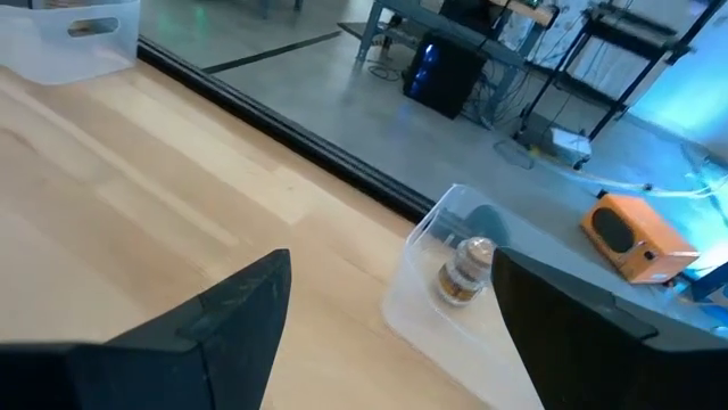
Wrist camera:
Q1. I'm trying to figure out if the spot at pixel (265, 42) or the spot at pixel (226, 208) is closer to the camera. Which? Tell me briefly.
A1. It looks like the spot at pixel (226, 208) is nearer.

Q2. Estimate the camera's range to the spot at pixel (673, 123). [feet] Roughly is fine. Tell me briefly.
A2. Around 14 ft.

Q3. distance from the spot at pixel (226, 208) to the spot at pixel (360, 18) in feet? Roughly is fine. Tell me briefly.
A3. It comes to 14 ft.

